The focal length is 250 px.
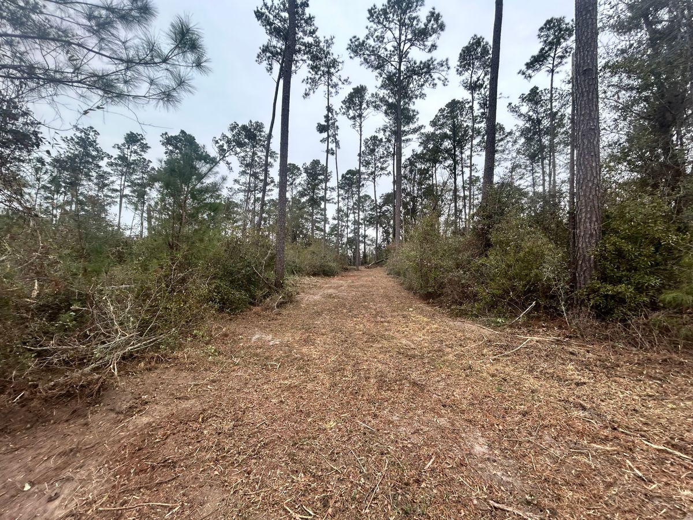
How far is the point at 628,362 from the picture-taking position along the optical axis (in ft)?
8.29

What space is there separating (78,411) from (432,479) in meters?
2.81

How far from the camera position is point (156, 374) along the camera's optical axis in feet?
8.77

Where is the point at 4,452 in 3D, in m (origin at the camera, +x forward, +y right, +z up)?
(1.65, -2.28, -1.28)

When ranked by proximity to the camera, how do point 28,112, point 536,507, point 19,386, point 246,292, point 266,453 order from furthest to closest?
point 246,292
point 28,112
point 19,386
point 266,453
point 536,507

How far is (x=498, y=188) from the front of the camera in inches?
241

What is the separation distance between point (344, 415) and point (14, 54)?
4859 millimetres

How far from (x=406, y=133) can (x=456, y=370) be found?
16.9 m

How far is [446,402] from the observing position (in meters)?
2.15

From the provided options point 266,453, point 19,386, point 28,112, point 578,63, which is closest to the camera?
point 266,453

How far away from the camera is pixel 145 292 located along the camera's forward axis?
351 centimetres

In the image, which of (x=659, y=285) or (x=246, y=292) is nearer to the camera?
(x=659, y=285)

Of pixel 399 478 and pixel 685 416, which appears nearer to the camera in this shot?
pixel 399 478

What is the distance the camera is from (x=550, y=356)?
2850mm

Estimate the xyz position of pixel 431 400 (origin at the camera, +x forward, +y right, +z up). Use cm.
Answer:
(219, 75, -125)

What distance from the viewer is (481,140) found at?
1684cm

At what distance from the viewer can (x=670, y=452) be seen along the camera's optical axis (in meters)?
1.48

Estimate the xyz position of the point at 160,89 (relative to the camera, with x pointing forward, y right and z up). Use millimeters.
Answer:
(3324, -2507, 2289)

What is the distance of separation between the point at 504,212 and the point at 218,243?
257 inches

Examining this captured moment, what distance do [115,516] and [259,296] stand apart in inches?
198

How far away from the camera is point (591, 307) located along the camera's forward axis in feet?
11.1

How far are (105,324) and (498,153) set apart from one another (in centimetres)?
2141

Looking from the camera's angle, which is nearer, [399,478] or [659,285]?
[399,478]
